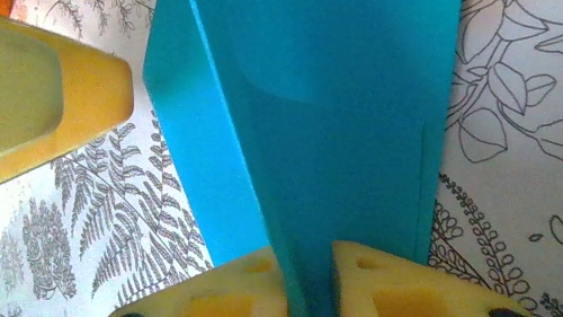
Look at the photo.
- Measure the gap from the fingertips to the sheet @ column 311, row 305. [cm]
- 1.3 cm
